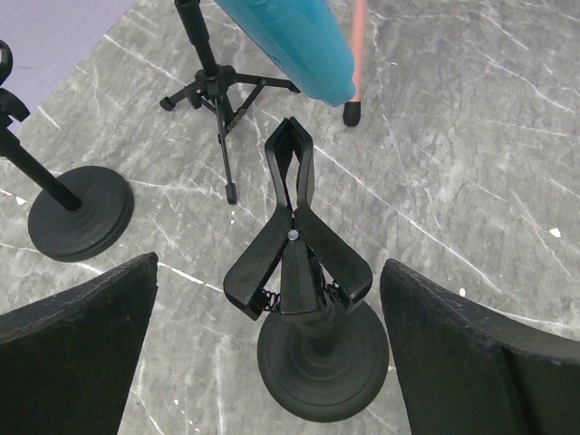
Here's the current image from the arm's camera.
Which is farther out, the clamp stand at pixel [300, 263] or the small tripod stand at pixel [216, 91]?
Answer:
small tripod stand
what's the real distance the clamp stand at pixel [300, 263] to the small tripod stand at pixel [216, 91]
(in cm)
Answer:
29
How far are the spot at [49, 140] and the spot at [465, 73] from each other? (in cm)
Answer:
52
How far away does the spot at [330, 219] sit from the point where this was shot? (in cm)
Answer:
39
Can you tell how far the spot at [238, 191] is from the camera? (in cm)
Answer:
42
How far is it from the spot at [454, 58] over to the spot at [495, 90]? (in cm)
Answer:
7
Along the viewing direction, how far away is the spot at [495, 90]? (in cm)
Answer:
44
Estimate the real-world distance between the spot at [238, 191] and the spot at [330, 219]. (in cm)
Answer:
10
